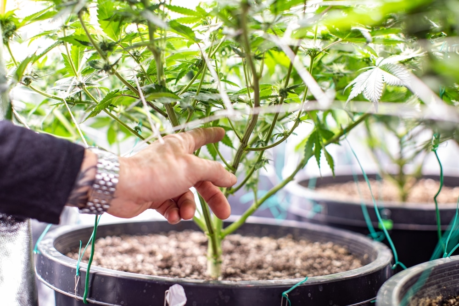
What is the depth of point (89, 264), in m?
0.493
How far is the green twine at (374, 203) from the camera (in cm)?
61.1
